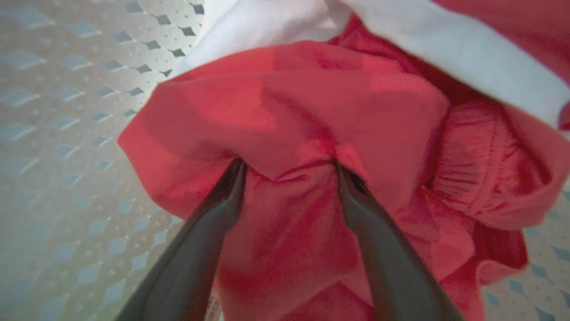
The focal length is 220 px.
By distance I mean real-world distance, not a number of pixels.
From point (412, 288) to point (434, 305) it is 0.006 meters.
Point (412, 288) is at a depth of 0.056 meters.
The distance from the camera to point (434, 305) comes out to 0.051 meters.
The image puts point (505, 290) at a depth of 0.112 meters.
The distance separating point (519, 305) and point (505, 290) is roughly 0.010 meters.
From where the picture was taken, point (519, 305) is about 0.102 meters away.
